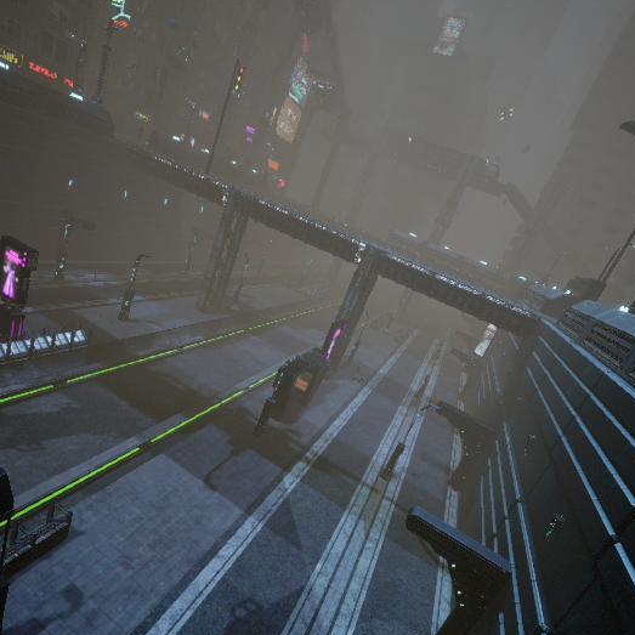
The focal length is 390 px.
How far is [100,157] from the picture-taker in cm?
3603

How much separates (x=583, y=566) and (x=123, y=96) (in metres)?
60.8

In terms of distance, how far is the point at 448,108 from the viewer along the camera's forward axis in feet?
267

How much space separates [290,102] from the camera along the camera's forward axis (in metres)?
76.0

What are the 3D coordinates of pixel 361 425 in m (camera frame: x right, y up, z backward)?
(3.21, -8.06, -28.71)

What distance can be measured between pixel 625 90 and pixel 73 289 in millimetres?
92697

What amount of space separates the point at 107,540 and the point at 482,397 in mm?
29071

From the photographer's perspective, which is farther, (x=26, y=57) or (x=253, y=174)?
(x=253, y=174)

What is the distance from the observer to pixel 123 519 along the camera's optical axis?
1475 cm

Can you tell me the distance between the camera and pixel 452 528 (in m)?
13.8

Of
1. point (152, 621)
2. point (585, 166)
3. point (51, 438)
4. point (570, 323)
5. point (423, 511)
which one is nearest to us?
point (152, 621)

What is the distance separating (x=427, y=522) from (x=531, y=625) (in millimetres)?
3885

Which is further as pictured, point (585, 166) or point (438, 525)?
point (585, 166)

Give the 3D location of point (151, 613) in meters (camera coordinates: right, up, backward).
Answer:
(-5.35, -9.52, -12.11)

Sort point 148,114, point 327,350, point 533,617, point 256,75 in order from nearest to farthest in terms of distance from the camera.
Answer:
point 533,617
point 327,350
point 148,114
point 256,75

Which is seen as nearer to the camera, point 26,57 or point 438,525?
point 438,525

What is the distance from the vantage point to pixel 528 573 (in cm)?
1185

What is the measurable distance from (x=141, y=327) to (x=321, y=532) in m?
20.8

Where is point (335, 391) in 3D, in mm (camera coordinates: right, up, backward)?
(1489, -6250, -32466)

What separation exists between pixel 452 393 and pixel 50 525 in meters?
38.5

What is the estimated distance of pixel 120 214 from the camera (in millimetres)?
40378

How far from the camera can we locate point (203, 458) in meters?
19.4

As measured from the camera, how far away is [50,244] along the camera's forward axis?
35284 mm
